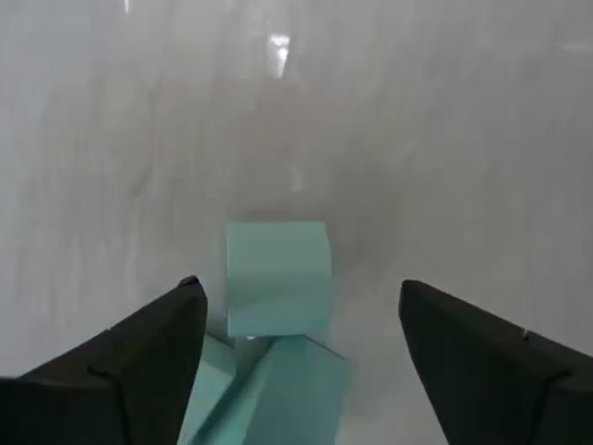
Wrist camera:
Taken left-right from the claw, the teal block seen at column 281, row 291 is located 7 mm left.
